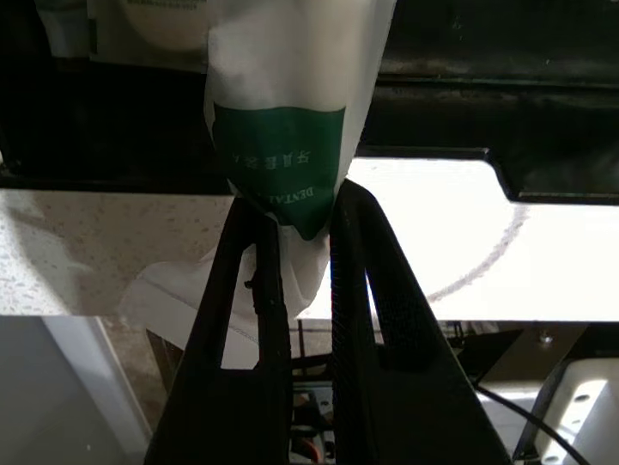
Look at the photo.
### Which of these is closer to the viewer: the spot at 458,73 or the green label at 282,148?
the green label at 282,148

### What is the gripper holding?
A white packet with a green label

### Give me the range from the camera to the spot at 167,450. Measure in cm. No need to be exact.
7 cm

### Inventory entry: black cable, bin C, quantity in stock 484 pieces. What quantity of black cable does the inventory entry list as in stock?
The entry lists 484 pieces in stock.

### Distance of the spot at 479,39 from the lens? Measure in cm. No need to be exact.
16 cm

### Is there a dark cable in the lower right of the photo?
Yes, there is

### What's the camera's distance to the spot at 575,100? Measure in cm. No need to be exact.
16 cm

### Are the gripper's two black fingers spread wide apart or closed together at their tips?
Closed together

